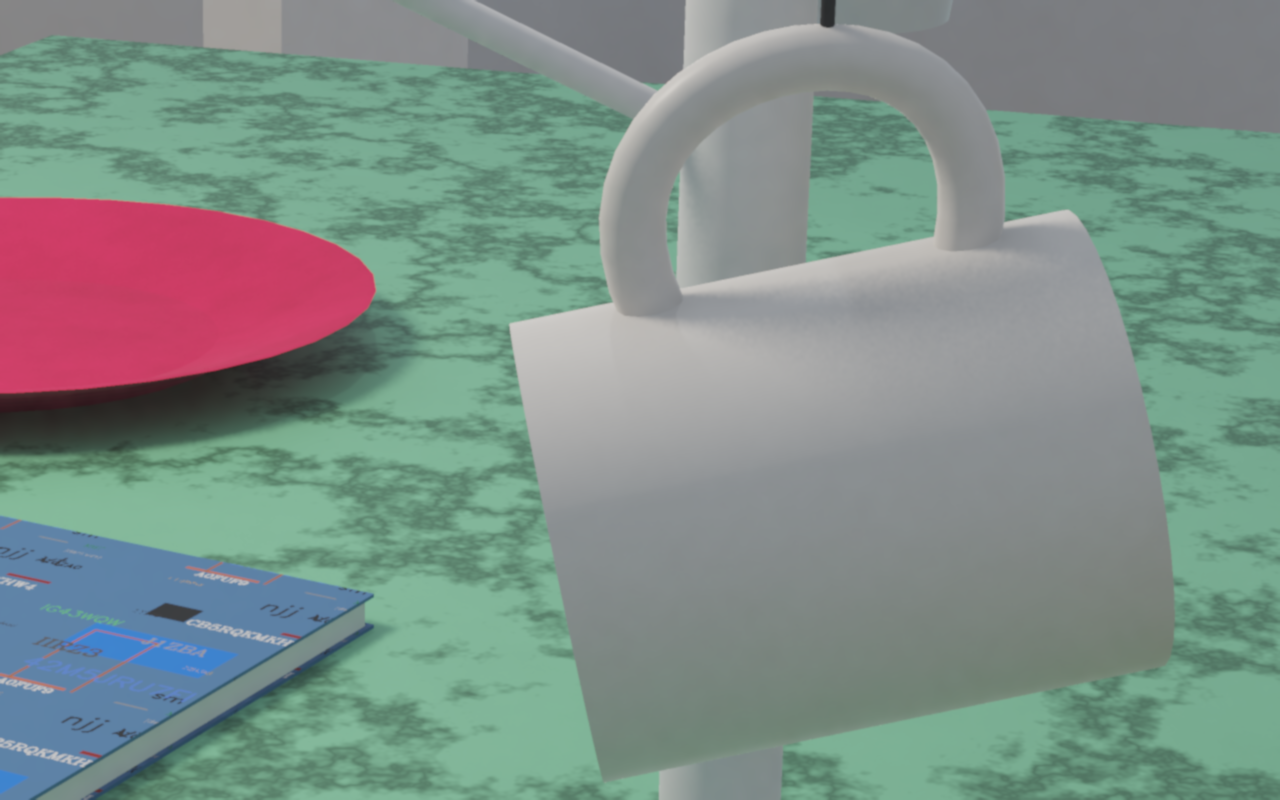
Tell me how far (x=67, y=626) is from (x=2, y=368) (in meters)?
0.248

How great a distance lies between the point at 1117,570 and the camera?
0.437 meters

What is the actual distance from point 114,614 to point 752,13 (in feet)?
1.056

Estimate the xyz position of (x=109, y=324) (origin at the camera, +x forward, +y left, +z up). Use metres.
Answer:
(1.055, 0.182, 0.026)

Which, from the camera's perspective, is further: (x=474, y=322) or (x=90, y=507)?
(x=474, y=322)

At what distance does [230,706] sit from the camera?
0.746m

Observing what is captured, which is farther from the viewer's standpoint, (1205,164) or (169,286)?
(1205,164)

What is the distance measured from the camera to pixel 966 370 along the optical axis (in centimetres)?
43.6

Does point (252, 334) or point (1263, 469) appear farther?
point (252, 334)

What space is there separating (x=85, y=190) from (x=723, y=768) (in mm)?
752

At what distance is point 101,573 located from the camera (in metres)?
0.808

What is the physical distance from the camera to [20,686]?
0.733m

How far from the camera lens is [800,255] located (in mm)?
542

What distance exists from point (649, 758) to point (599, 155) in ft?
2.995

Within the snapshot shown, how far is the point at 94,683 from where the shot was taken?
0.736m

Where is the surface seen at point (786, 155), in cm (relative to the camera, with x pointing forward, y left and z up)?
(53.2, -2.5, 4.2)

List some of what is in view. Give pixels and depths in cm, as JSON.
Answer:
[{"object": "mug", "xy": [840, 447], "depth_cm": 43.3}]

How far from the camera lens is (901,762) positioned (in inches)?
28.72
